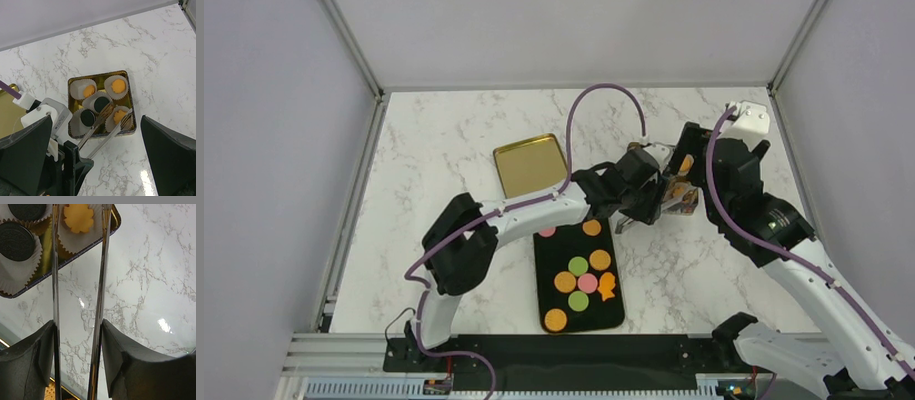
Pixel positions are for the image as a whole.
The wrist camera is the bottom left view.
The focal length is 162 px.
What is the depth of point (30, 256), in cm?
20.1
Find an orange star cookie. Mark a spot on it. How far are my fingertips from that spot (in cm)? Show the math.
Where the fingertips would meet: pixel (77, 323), depth ~ 14.9 cm
Orange star cookie: pixel (78, 217), depth ~ 21.1 cm
Forward = object depth - fingertip depth = 21.1 - 14.9 = 6.2 cm
Right of the fingertips ~ 0.0 cm
Down from the fingertips ~ -13.1 cm
Straight-line distance = sqrt(forward**2 + right**2 + down**2) = sqrt(6.2**2 + 0.0**2 + (-13.1)**2) = 14.5 cm
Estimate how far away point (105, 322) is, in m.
0.132
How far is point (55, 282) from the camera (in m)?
0.232
